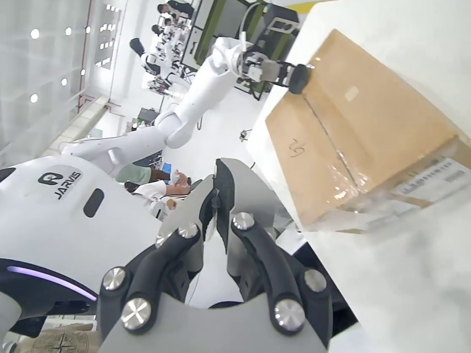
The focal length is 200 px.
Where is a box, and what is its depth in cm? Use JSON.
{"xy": [365, 151], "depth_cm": 27.0}
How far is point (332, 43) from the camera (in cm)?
35.4
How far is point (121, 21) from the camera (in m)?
5.379
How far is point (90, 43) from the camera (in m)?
5.452
